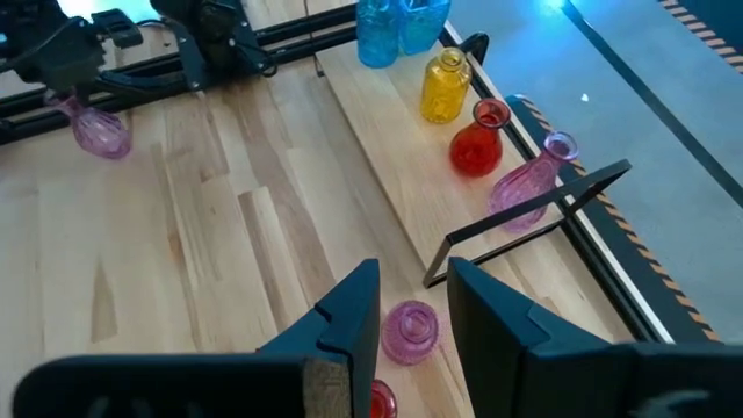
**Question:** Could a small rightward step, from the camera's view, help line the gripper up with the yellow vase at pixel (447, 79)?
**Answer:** yes

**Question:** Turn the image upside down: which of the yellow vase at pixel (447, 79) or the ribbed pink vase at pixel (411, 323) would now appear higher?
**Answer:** the ribbed pink vase

